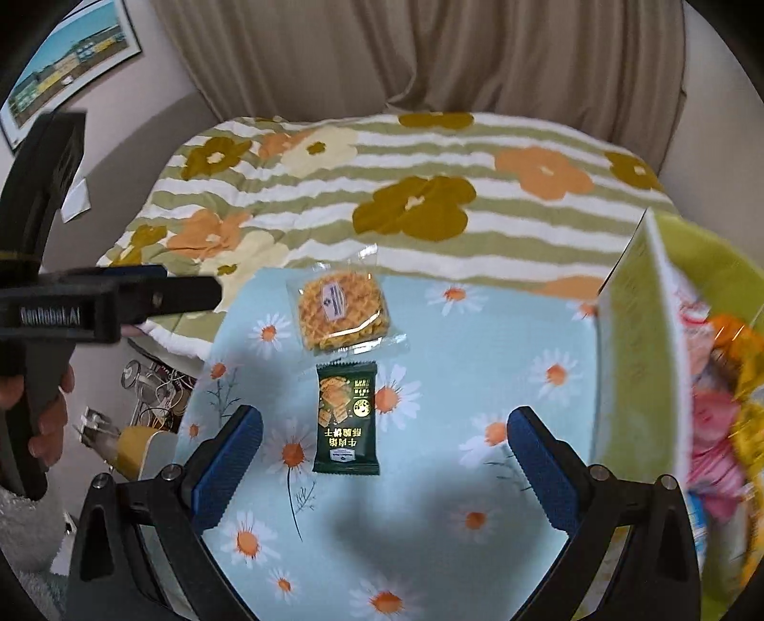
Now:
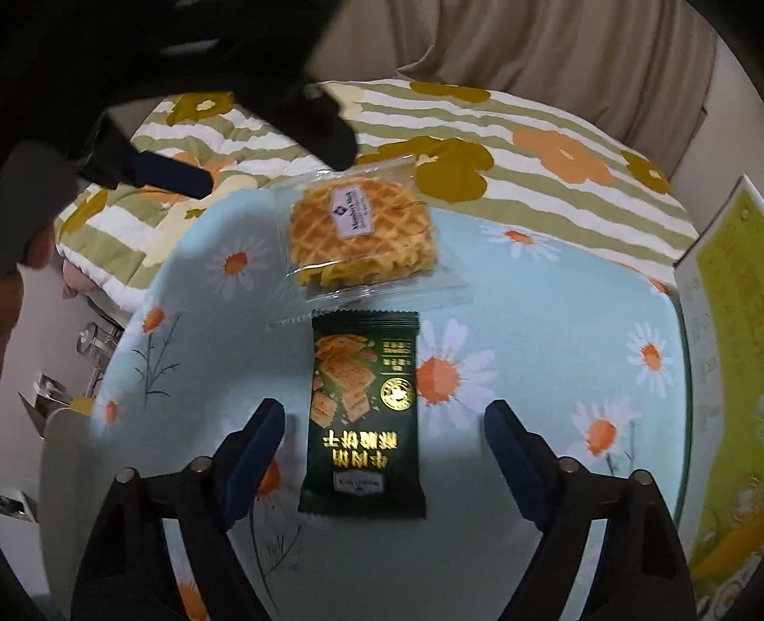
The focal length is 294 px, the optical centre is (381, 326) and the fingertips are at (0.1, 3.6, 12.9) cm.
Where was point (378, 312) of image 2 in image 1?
[352, 363]
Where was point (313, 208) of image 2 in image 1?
[311, 300]
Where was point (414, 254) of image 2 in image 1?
[371, 327]
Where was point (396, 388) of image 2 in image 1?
[361, 405]
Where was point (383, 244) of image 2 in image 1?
[352, 323]
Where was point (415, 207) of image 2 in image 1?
[371, 295]
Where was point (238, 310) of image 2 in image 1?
[274, 364]
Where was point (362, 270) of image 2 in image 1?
[341, 340]
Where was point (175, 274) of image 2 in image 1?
[230, 341]
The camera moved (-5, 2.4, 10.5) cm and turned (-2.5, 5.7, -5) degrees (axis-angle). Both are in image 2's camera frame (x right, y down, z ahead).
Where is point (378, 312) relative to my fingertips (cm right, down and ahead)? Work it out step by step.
Match in image 1: (352, 363)
Lens distortion: small
Corrected for the turn = (352, 363) rotated by (2.5, -5.7, 5) degrees = (320, 347)
Disparity in x = 320 − 378 = -58 px
Pixels from centre = 320 − 381 = -61 px
Depth = (focal length × move right − pixels from centre × move ahead) ÷ disparity = (294 × (-5) − (-61) × 10.5) ÷ (-58) = (-1470 − (-640.5)) ÷ (-58) = -829.5 ÷ (-58) = 14.3 cm
Right of the camera = (x − centre x) × depth ÷ focal length = (378 − 381) × 14.3 ÷ 294 = -0.1 cm
Down from the camera = (y − centre y) × depth ÷ focal length = (312 − 326) × 14.3 ÷ 294 = -0.7 cm
Offset = (right, down, depth) − fingertips = (-0.1, -0.7, 14.3) − (0.1, 3.6, 12.9) = (-0.2, -4.3, 1.4) cm
Is that point where the fingertips would close? no
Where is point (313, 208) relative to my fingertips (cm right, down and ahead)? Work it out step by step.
Match in image 1: (311, 300)
Lens distortion: too large to triangulate
Estimated depth ≈ 14.9 cm
Right of the camera ≈ -3.8 cm
Down from the camera ≈ -6.5 cm
Offset = (right, down, depth) − fingertips = (-3.8, -6.5, 14.9) − (0.1, 3.6, 12.9) = (-3.9, -10.1, 2.0) cm
Is that point where the fingertips would close? no
